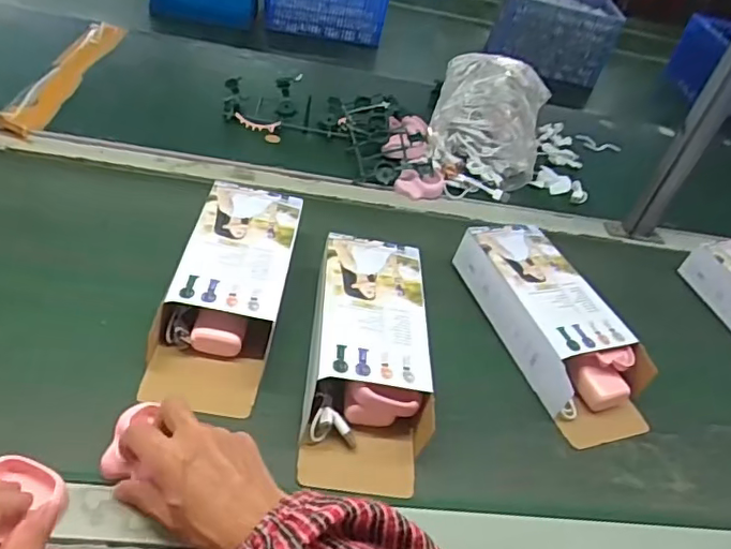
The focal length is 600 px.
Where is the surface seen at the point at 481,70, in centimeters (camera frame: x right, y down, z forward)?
(17.4, -30.6, 89.6)

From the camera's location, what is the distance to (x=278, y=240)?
59.0 cm

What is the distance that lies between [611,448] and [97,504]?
1.422ft

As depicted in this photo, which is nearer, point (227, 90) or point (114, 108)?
point (114, 108)

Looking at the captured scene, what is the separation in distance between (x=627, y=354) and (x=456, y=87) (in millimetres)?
482

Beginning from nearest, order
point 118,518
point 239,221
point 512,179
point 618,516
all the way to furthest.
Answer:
point 118,518 → point 618,516 → point 239,221 → point 512,179

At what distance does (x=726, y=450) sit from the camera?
1.890 ft

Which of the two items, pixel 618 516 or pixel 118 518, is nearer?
pixel 118 518

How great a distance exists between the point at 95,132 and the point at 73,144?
0.035m

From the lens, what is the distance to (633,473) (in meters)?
0.533

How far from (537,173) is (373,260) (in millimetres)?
410

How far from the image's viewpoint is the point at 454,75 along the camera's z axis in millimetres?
927

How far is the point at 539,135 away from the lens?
1.012 meters

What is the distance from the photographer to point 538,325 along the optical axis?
0.578m

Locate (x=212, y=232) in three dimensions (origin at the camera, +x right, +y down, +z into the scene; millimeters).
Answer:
(-148, -41, 578)

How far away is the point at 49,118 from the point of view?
28.83 inches

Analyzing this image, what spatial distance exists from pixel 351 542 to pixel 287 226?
0.338 m

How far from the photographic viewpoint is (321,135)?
84.8 centimetres

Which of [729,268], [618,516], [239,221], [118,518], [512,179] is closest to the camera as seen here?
[118,518]

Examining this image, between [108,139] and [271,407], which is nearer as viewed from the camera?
[271,407]

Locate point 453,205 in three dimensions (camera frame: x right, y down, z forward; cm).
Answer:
(11.6, -9.0, 78.1)

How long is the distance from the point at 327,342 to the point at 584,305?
27.9 cm

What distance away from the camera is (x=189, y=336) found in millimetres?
523
